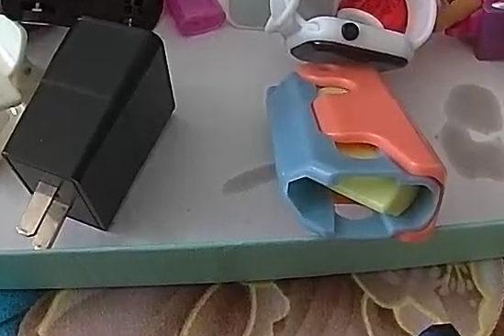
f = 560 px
[request] To push the black charger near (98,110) toward the pink lighter, which side of the black charger does my hand go on, right or left, from the camera's view?
1. left
2. right
[reply] 1
[request] Name the side of the black charger where the pink lighter isn't, right or left.
1. right
2. left
[reply] 2
